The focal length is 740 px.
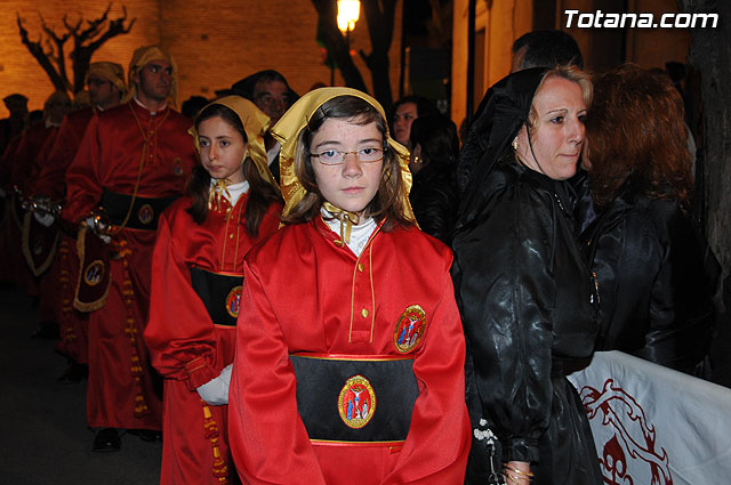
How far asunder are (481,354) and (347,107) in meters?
0.89

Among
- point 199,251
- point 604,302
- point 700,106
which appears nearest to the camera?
point 604,302

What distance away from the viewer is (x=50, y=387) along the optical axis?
6.74 metres

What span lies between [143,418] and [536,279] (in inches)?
153

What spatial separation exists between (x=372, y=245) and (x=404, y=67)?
733 inches

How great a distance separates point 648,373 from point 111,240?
12.4 feet

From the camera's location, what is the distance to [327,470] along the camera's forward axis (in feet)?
7.42

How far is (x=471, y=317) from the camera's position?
236 cm

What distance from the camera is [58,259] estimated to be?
8125 millimetres

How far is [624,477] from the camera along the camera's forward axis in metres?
2.77

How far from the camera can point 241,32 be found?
27172 millimetres

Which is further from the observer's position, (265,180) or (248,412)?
(265,180)

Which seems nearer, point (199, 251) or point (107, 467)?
point (199, 251)

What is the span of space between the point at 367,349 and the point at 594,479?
0.91m

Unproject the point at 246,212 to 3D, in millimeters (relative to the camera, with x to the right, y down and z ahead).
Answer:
(-590, -147, 3650)

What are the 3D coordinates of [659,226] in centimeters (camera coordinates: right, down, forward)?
(119, -6, 300)

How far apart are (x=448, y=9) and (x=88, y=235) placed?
20901 mm

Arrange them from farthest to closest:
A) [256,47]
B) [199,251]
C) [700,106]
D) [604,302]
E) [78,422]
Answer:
[256,47] > [78,422] > [700,106] > [199,251] > [604,302]

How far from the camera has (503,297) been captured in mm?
2309

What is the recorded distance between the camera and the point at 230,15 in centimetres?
2716

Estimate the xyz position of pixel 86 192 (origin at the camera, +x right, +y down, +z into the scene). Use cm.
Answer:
(-198, -36, 523)

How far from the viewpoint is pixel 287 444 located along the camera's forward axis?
84.5 inches

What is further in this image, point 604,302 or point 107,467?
point 107,467
